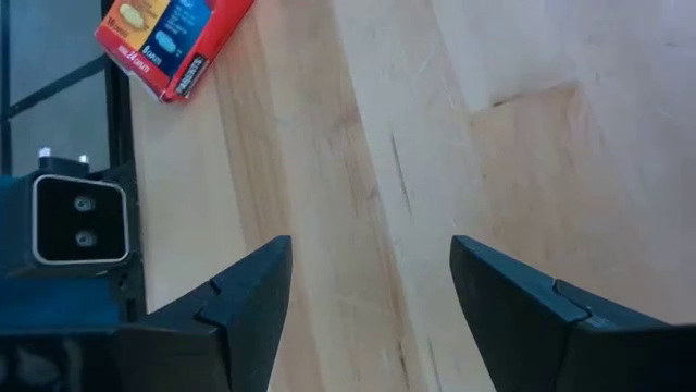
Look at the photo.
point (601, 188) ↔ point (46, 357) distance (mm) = 161
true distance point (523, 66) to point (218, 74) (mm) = 159
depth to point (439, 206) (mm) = 151
